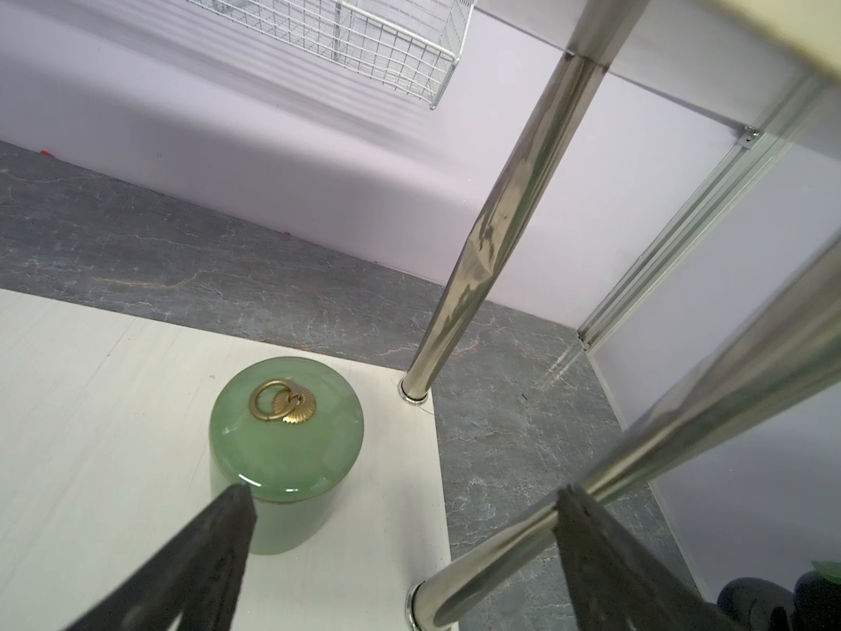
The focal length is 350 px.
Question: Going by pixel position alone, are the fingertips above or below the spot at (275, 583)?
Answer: above

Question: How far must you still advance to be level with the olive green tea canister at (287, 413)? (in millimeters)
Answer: 77 millimeters

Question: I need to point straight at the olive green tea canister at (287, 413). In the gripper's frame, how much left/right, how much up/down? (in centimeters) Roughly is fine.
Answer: left by 6 centimeters / down by 4 centimeters

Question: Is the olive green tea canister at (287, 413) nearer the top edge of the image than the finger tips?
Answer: yes

